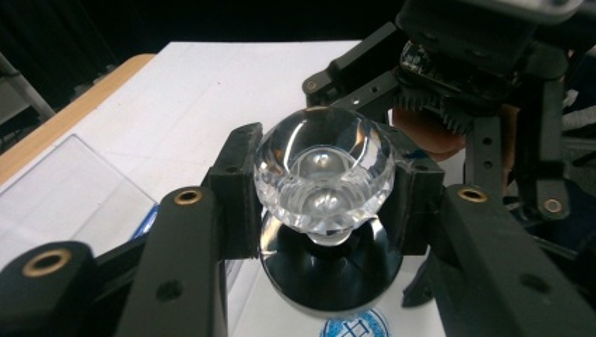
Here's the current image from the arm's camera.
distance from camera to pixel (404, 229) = 9 cm
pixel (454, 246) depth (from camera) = 7 cm
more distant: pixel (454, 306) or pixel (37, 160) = pixel (37, 160)
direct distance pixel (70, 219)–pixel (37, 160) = 20 cm
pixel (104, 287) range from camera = 7 cm
